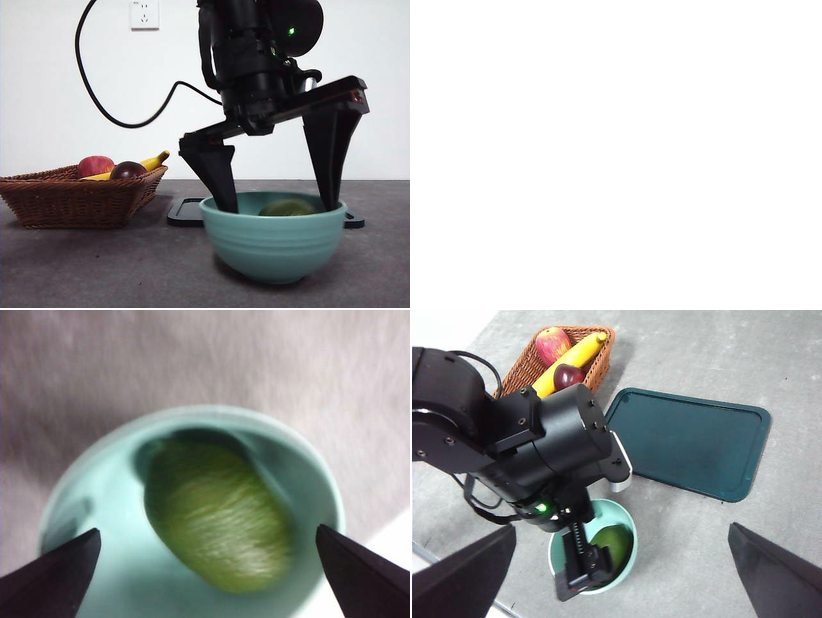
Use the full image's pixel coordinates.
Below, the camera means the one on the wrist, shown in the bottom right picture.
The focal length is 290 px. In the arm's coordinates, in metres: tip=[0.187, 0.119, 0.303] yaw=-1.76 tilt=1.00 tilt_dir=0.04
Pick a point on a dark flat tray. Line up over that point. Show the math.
Dark flat tray: at (688, 441)
Spot straight below the gripper: (699, 614)
Error right in the picture ≈ 0.020 m, ignoring height (the point only appears left of the landing spot because of the viewpoint)
Error up in the picture ≈ 0.243 m
Picture right, in the arm's axes = (cos(yaw), sin(yaw)) = (cos(-1.76), sin(-1.76)) = (-0.188, -0.982)
Picture up, in the arm's axes = (-sin(yaw), cos(yaw)) = (0.982, -0.188)
Move = error right × picture right + error up × picture up = 0.020 × (-0.188, -0.982) + 0.243 × (0.982, -0.188) = (0.235, -0.065) m
Goal = tip + move = (0.187, 0.119) + (0.235, -0.065) = (0.422, 0.054) m
Distance to move = √(0.235² + (-0.065)²) = 0.244 m
Lined up before moving (within 0.02 m)? 0.244 ≥ 0.02, so no
